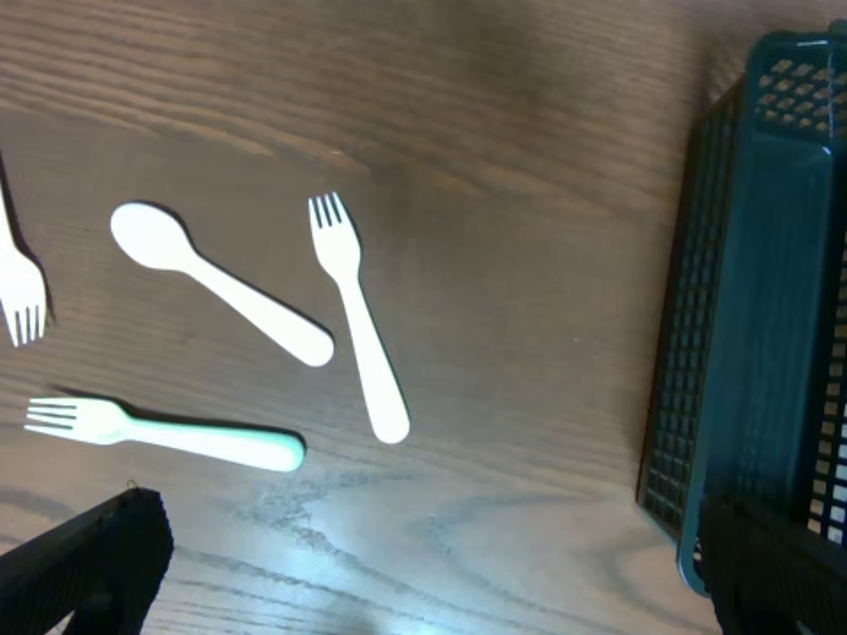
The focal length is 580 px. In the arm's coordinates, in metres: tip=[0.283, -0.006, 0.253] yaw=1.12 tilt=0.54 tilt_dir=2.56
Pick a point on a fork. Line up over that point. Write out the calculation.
Fork: pixel (22, 288)
Going straight down, the gripper lands at: (390, 405)
Gap right in the image ≈ -0.225 m
Gap up in the image ≈ 0.068 m
Image right, in the arm's axes = (cos(yaw), sin(yaw)) = (cos(1.12), sin(1.12)) = (0.436, 0.900)
Image up, in the arm's axes = (-sin(yaw), cos(yaw)) = (-0.900, 0.436)
Move = gap right × image right + gap up × image up = -0.225 × (0.436, 0.900) + 0.068 × (-0.900, 0.436) = (-0.159, -0.173) m
Goal = tip + move = (0.283, -0.006) + (-0.159, -0.173) = (0.124, -0.179) m
Length of the move = √((-0.159)² + (-0.173)²) = 0.235 m
Lined up before moving (within 0.02 m)? 0.235 ≥ 0.02, so no
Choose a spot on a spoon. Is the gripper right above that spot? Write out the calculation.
Spoon: pixel (150, 235)
Going straight down, the gripper lands at: (390, 405)
Gap right in the image ≈ -0.149 m
Gap up in the image ≈ 0.102 m
Image right, in the arm's axes = (cos(yaw), sin(yaw)) = (cos(1.12), sin(1.12)) = (0.436, 0.900)
Image up, in the arm's axes = (-sin(yaw), cos(yaw)) = (-0.900, 0.436)
Move = gap right × image right + gap up × image up = -0.149 × (0.436, 0.900) + 0.102 × (-0.900, 0.436) = (-0.157, -0.090) m
Goal = tip + move = (0.283, -0.006) + (-0.157, -0.090) = (0.126, -0.096) m
Length of the move = √((-0.157)² + (-0.090)²) = 0.181 m
Lined up (within 0.02 m)? 0.181 ≥ 0.02, so no
